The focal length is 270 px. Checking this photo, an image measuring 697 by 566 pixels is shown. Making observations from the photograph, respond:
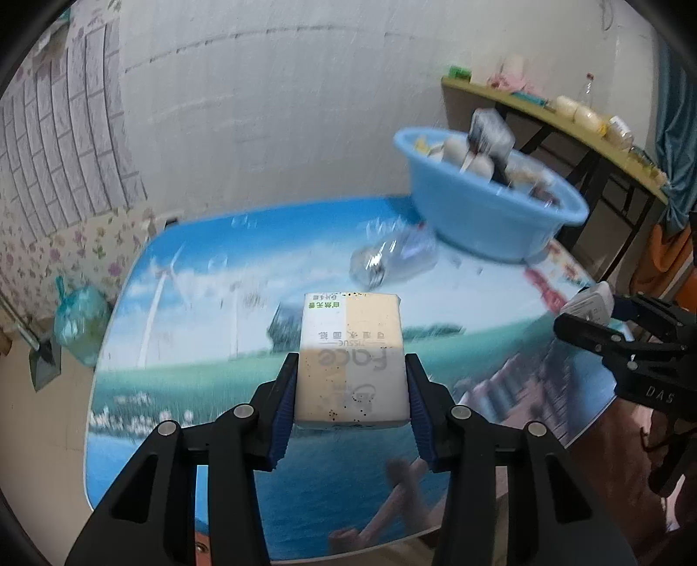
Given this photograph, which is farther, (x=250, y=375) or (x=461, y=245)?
(x=461, y=245)

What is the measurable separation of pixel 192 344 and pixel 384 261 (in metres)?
0.167

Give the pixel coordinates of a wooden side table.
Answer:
(566, 131)

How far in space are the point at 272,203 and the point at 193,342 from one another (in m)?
0.652

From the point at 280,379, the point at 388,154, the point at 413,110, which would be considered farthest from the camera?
the point at 388,154

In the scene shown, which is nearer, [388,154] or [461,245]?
[461,245]

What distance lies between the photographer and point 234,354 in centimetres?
17.8

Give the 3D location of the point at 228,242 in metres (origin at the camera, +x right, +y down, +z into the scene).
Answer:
(-0.135, -0.054, 0.271)

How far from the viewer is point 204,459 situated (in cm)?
6.1

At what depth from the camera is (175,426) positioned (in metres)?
0.062

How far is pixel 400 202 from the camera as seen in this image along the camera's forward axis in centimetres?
34.7

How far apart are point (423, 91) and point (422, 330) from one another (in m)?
0.743

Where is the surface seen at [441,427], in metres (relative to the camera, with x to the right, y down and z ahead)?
(0.028, 0.042, 0.071)

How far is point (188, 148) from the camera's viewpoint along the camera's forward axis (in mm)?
536

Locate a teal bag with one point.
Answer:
(83, 318)

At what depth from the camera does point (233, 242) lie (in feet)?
0.890

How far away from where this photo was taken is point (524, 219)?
0.200 metres

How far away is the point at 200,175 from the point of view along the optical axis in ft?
1.985

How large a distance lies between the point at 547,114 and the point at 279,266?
0.554 metres
